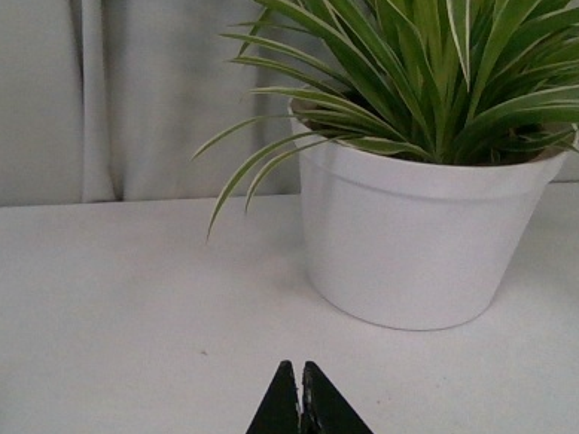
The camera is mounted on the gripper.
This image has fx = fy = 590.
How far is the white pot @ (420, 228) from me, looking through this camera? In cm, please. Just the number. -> 35.2
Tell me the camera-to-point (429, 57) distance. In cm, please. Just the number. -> 34.7
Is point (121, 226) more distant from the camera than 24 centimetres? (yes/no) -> Yes.
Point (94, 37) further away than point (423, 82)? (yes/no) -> Yes.
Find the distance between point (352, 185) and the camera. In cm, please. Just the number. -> 35.4
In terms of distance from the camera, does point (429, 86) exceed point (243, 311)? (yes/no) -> No.
